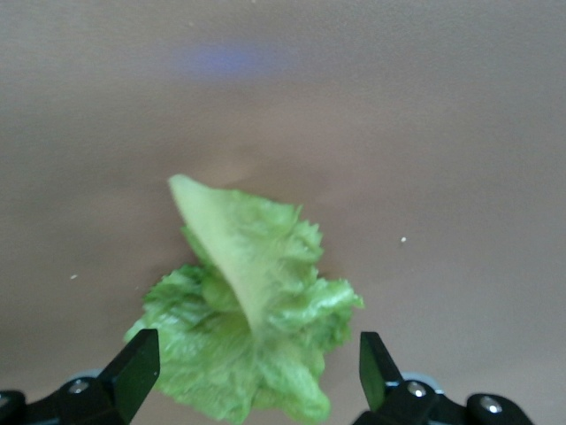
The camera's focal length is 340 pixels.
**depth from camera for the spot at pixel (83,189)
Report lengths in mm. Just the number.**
136

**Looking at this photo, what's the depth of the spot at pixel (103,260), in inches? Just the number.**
6.0

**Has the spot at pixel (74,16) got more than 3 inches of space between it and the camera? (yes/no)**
yes

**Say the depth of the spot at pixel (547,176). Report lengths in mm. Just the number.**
166

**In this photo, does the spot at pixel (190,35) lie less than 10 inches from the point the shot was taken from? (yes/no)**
yes

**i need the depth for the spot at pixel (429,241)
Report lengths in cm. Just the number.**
17.4

